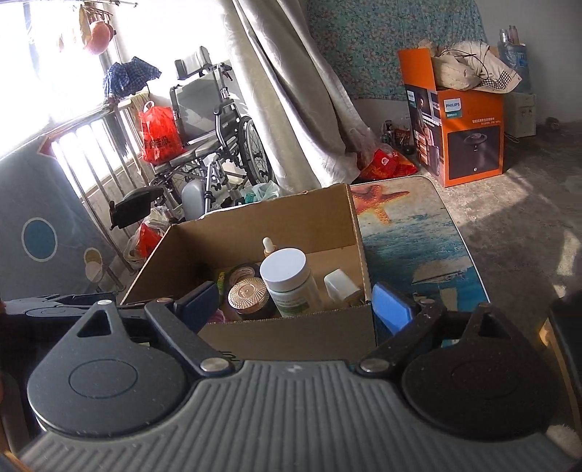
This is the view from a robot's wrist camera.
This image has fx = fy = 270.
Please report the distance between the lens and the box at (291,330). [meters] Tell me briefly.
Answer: The box at (291,330) lies at roughly 0.23 m from the camera.
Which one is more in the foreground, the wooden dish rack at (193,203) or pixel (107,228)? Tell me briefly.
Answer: I'd need a view that shows the wooden dish rack, and this one doesn't.
